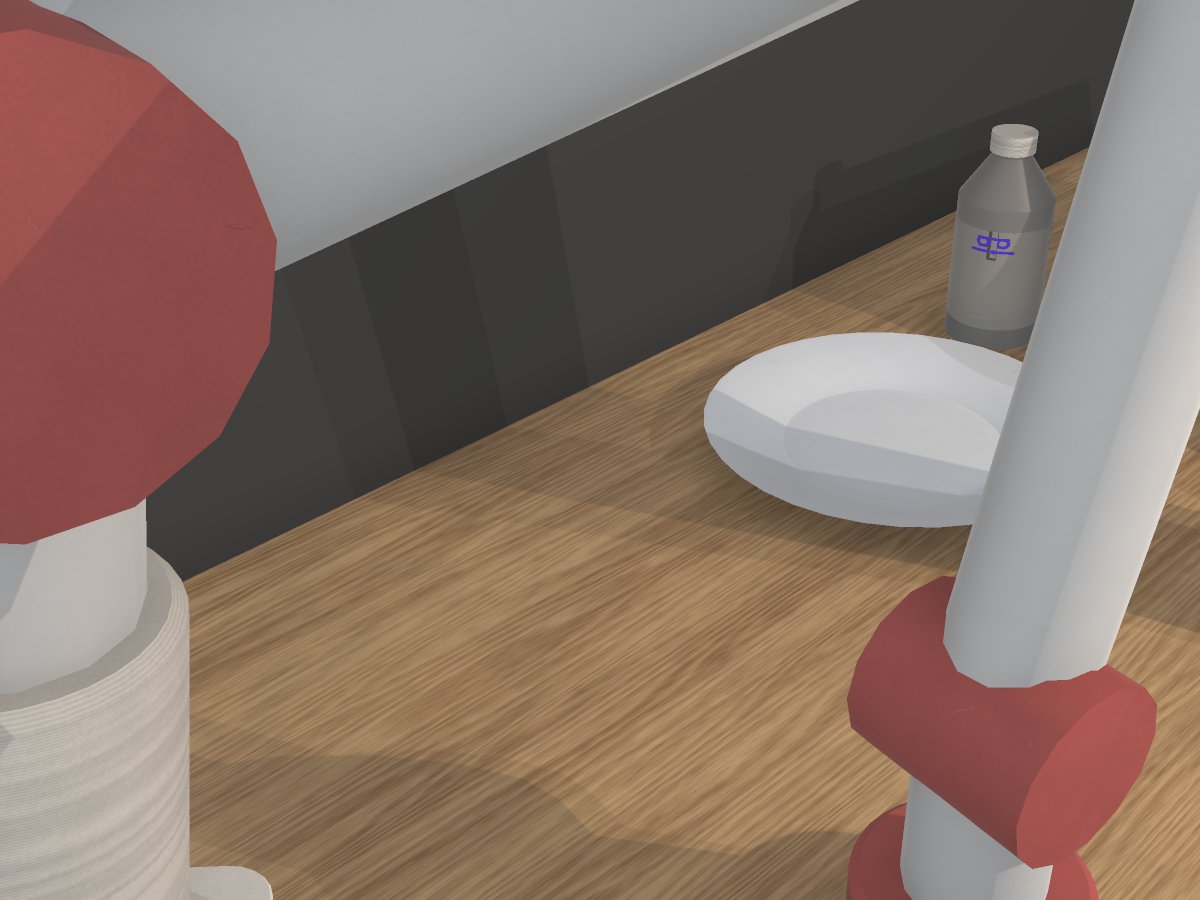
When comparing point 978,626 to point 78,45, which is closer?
point 78,45

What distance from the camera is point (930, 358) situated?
954 mm

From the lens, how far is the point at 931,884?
52.6 cm

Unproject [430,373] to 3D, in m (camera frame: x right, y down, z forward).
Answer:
(-0.102, -0.046, 0.859)

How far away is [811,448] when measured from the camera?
2.889 ft

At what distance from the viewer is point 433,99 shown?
0.23 m

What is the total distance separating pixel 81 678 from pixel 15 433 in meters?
0.06

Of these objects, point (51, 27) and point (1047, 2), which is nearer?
point (51, 27)

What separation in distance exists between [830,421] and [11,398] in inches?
29.50

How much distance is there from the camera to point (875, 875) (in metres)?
0.55

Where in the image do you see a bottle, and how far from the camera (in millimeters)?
[1000, 244], 953 millimeters

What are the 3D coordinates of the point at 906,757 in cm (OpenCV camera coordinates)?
(10.8, 10.8, 50.1)

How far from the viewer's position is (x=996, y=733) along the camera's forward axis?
1.533 ft

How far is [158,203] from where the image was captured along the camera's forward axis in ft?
0.64

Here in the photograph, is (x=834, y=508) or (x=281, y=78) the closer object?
(x=281, y=78)

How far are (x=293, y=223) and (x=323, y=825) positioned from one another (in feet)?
1.50

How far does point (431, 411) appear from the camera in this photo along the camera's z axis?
0.87 meters

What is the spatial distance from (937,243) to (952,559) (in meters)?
0.44
